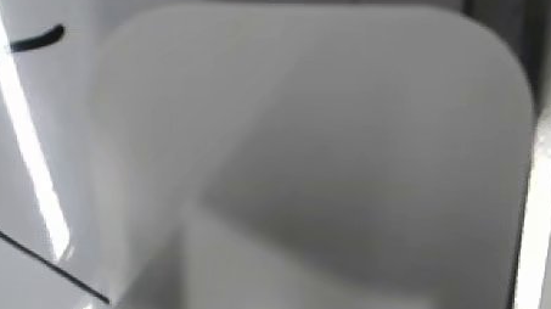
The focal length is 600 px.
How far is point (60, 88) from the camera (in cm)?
11.4
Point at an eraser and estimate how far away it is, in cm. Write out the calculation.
Position in the image: (316, 217)
Edges: (142, 267), (511, 267)
Span in the image = 511 - 142 = 369 px
Real span: about 5.5 cm
Distance from the camera = focal length * real span / span in the image = 600 * 5.5 / 369 = 8.9 cm
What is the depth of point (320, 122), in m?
0.081
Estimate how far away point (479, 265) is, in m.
0.087
